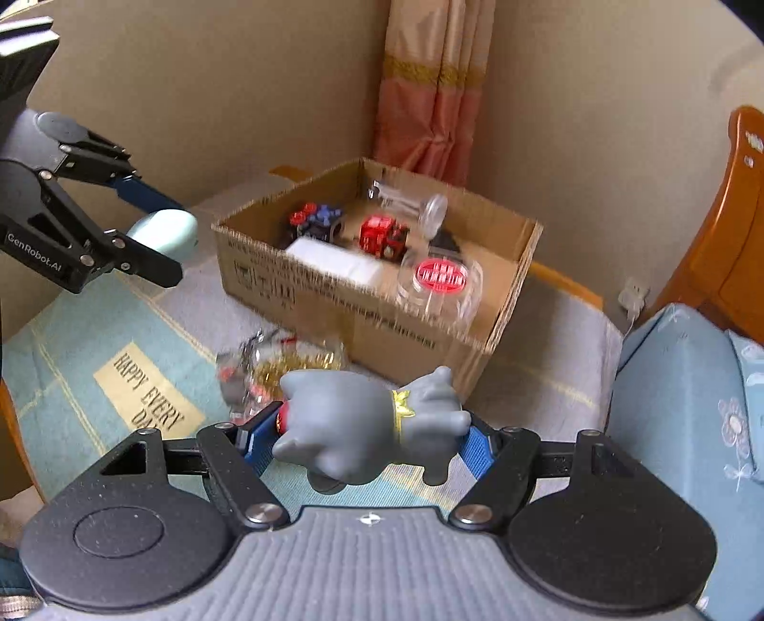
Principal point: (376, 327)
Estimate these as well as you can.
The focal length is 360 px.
Measured from the camera, what are the coordinates of the red label along x right, y down, z forward? Please use centimetres. -> (5.9, -4.5, 29.9)
Please state where the grey toy is relative to the camera as three numbers (x, y, z) in centimetres, using axes x right, y down, z forward. -> (-0.7, 3.1, 11.1)
